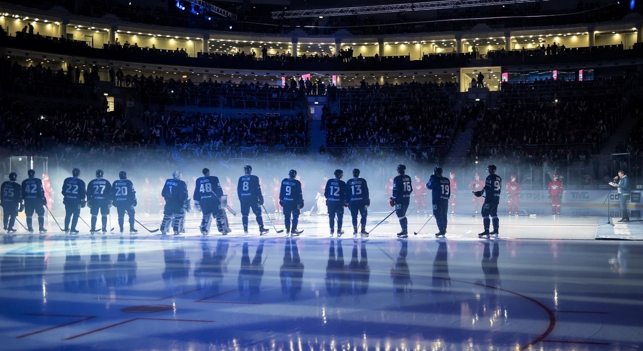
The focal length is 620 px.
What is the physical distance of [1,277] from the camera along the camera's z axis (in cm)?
1012

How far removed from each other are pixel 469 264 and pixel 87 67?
41.5m

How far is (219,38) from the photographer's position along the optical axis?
55.4 meters

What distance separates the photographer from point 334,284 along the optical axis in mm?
9232

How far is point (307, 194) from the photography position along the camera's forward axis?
32.6 meters

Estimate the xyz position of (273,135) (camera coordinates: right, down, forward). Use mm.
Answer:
(-2994, -2490, 39009)

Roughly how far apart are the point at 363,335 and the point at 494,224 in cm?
1131

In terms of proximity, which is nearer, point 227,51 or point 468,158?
point 468,158

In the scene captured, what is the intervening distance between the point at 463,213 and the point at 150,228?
1446cm

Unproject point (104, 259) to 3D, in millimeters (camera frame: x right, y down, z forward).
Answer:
(-4288, 1665, 12365)

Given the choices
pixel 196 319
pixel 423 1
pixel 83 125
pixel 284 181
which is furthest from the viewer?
pixel 423 1

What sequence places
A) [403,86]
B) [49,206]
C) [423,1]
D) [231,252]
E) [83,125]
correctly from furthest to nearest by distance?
[423,1], [403,86], [83,125], [49,206], [231,252]

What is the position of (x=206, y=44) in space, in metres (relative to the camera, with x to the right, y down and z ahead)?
(-10.07, -11.42, 54.63)

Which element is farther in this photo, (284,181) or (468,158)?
(468,158)

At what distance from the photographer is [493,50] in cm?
5021

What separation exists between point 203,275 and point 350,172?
76.5 ft

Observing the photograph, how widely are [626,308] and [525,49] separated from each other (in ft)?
148

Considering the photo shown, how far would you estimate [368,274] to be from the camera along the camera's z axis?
33.6 feet

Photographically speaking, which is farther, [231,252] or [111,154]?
[111,154]

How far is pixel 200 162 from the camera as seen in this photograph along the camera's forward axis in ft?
110

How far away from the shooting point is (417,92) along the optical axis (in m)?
45.4

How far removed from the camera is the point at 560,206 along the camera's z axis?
91.3 feet

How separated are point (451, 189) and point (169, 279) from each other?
64.7ft
